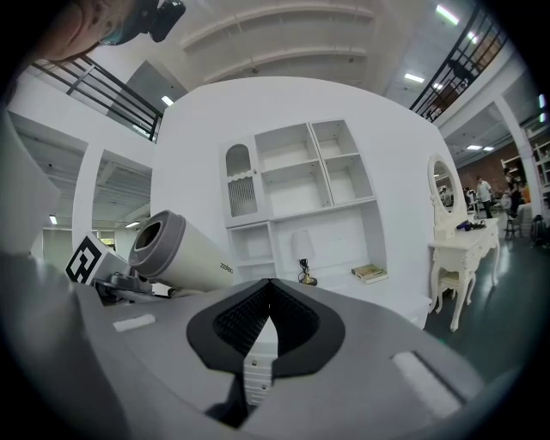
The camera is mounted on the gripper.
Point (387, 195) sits 82 cm from the camera.
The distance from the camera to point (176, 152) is 130 cm.
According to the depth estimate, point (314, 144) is 77 cm from the camera.
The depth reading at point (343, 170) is 95 cm.
